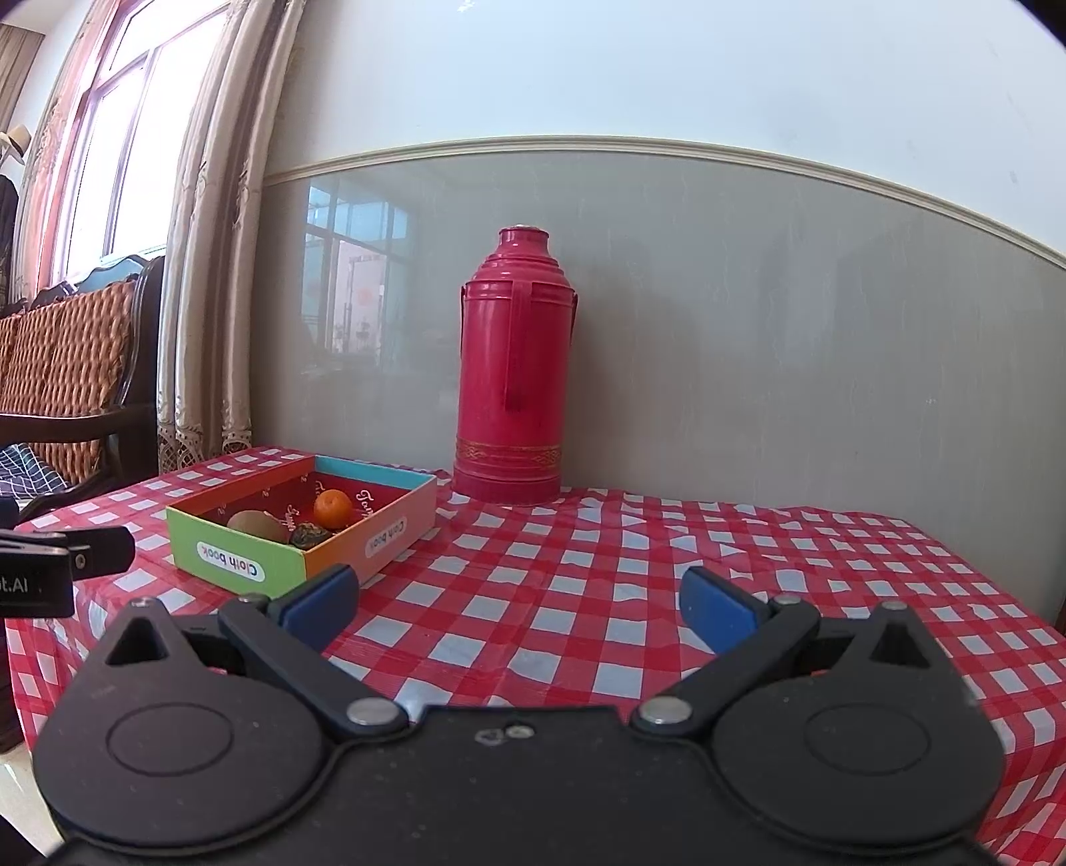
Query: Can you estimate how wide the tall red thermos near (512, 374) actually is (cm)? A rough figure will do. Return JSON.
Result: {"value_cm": 14}
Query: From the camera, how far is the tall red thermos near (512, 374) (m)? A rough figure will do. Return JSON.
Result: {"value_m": 0.58}
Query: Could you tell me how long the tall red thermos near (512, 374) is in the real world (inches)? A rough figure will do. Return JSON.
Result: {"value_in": 14}
